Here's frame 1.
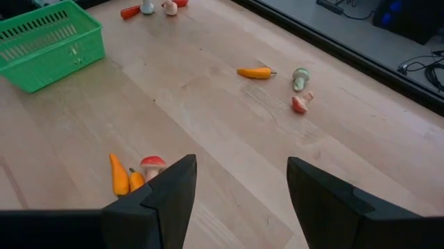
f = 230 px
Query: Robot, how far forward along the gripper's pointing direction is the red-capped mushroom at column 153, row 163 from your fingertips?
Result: about 12.8 cm
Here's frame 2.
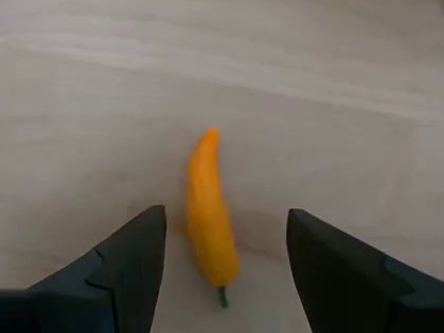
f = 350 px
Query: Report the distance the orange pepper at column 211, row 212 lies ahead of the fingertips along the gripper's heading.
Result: about 0.8 cm
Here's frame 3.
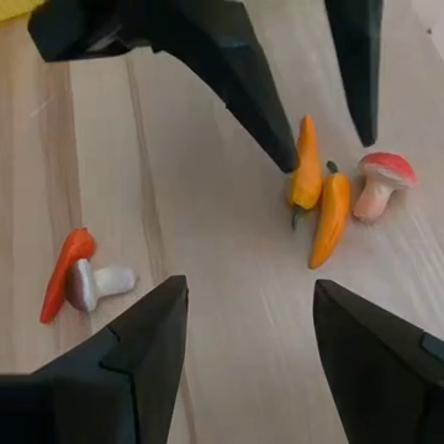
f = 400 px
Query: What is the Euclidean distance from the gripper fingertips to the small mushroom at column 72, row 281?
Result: about 14.2 cm
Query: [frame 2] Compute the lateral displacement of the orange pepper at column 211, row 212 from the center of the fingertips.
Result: left by 0.6 cm
